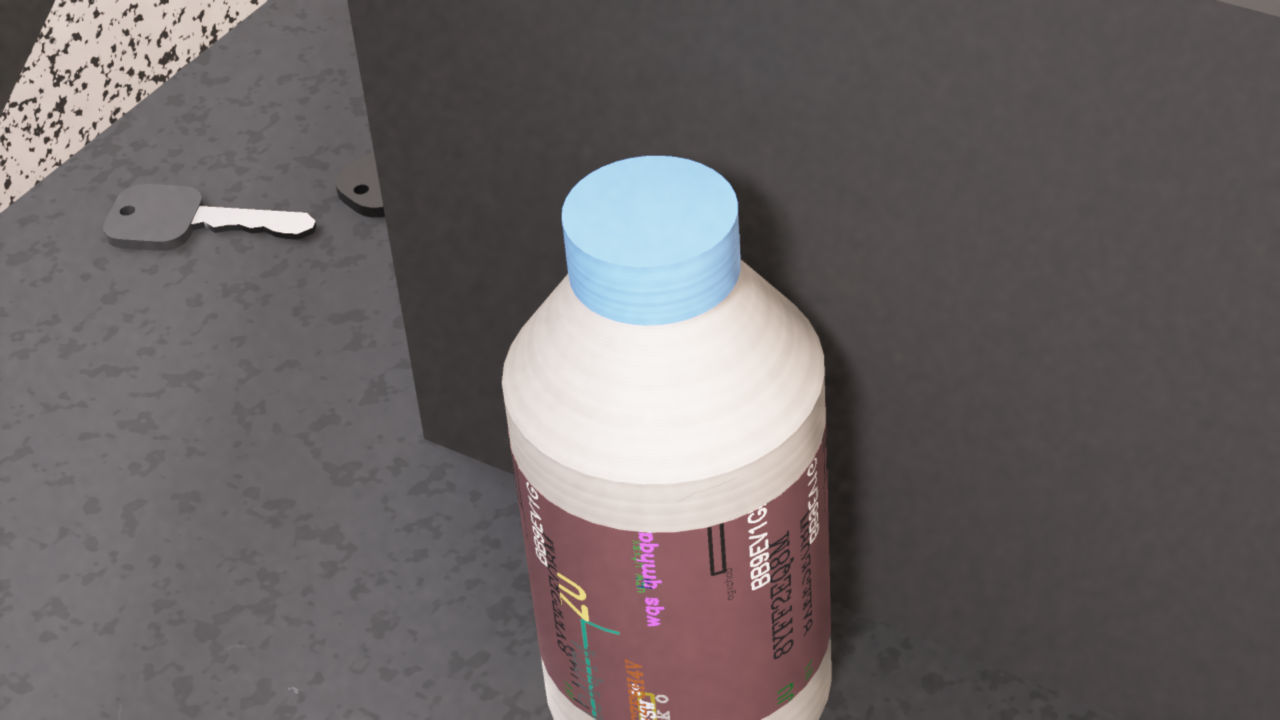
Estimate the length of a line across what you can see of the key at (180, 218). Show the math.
Actual size ≈ 5.4 cm
Edges: (108, 214), (315, 227)
Size in pixels = √((315 - 108)² + (227 - 214)²) = 207 px
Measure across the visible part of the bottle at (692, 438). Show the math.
Actual size ≈ 5.6 cm
Edges: (510, 443), (825, 435)
Size in pixels = √((825 - 510)² + (443 - 435)²) = 315 px
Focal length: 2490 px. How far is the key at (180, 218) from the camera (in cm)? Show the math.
Distance = focal length · actual size / size in pixels = 2490 · 5.4 / 207 = 65.0 cm
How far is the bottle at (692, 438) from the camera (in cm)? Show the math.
Distance = focal length · actual size / size in pixels = 2490 · 5.6 / 315 = 44.3 cm
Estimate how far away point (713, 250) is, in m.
0.416
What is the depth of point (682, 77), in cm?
44.4
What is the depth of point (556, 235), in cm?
49.1
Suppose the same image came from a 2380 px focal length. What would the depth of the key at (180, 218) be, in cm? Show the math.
Distance = focal length · actual size / size in pixels = 2380 · 5.4 / 207 = 62.1 cm
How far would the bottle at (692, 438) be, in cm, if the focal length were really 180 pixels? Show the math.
Distance = focal length · actual size / size in pixels = 180 · 5.6 / 315 = 3.2 cm
